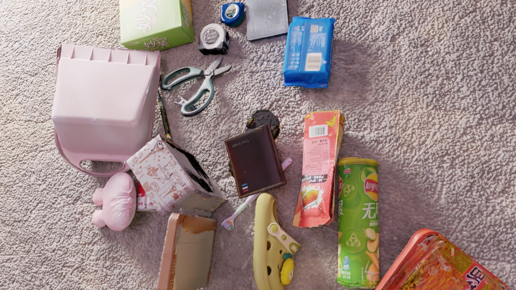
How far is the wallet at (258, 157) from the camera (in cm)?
70.6
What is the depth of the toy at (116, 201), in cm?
78.2
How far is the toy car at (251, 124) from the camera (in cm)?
74.0
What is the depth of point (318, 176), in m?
0.630
